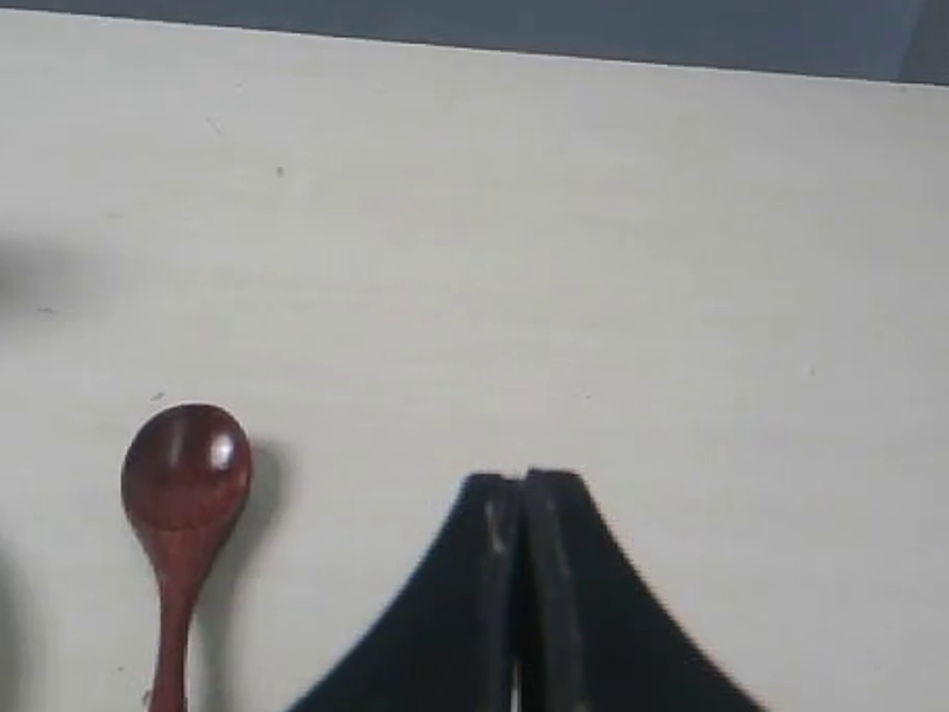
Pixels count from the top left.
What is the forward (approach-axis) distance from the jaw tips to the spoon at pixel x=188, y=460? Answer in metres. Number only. 0.191
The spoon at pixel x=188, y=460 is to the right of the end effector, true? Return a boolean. false
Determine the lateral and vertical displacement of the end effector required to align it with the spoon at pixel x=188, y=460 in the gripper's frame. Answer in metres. left 0.108, down 0.102
